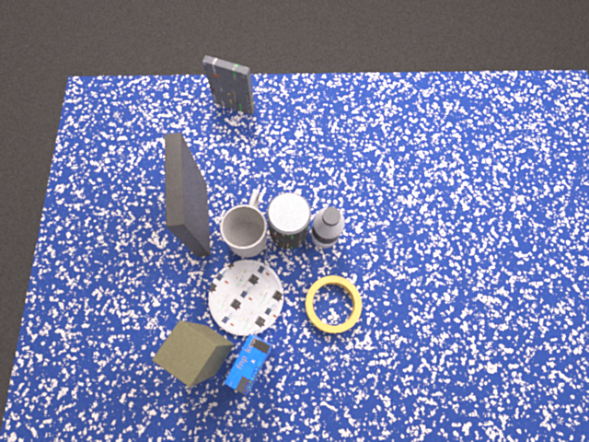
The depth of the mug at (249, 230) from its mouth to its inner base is 3.0 inches.
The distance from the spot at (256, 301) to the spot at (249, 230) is 5.3 inches.
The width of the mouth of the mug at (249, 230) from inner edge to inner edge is 2.9 inches.
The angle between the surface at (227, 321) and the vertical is 69 deg.
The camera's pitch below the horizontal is 72 deg.
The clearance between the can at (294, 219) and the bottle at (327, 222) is 0.3 inches.
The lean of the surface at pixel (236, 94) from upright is 0 deg.
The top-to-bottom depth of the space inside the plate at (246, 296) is 0.3 inches.
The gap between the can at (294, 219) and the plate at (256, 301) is 1.7 inches.
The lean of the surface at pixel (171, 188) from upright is 90 deg.
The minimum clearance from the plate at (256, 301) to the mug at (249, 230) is 0.3 inches.
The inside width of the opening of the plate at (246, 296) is 4.9 inches.
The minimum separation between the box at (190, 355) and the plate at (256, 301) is 0.5 inches.
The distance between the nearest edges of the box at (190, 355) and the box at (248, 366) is 1.0 inches.
